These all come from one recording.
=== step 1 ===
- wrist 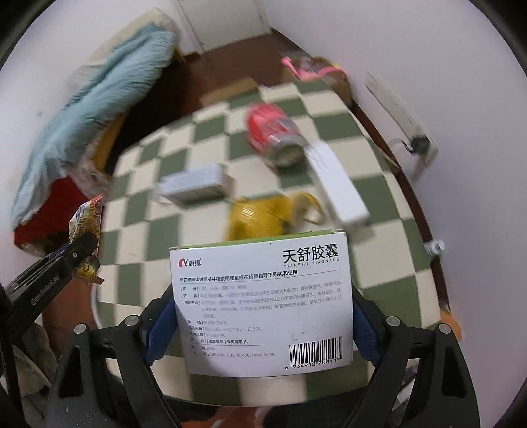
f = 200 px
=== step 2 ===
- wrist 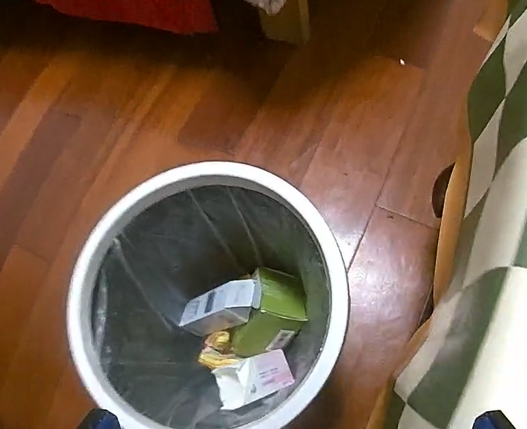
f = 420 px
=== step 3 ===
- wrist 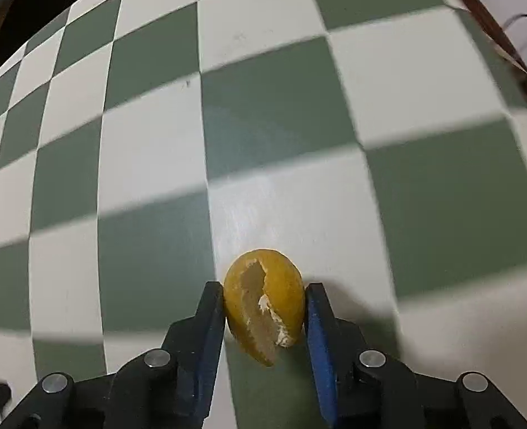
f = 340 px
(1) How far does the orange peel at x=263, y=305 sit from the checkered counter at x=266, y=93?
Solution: They're about 12.0 centimetres apart.
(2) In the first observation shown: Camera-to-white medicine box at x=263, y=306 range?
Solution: I'd say 8.8 centimetres.
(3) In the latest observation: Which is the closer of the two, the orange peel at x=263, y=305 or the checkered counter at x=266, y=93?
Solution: The orange peel, I think.
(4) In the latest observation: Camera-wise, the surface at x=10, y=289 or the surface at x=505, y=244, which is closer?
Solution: The surface at x=505, y=244 is in front.
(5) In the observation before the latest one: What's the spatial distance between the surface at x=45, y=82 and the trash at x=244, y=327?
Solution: Around 80.8 centimetres.
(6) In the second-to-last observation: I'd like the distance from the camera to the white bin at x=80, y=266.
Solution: 36.9 centimetres, roughly.
